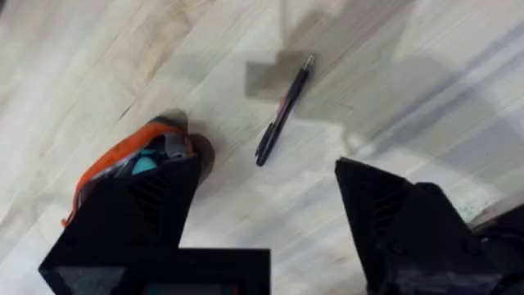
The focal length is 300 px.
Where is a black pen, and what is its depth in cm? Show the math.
Location: (285, 110)
Edge pixels: (256, 164), (312, 55)
Span in the image = √((312 − 256)² + (164 − 55)²) = 123 px
Actual span ≈ 14.1 cm
Distance from the camera = focal length × actual span / span in the image = 300 × 14.1 / 123 = 34.4 cm
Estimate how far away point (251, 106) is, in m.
0.349
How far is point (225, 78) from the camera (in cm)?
34.3
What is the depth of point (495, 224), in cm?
33.1
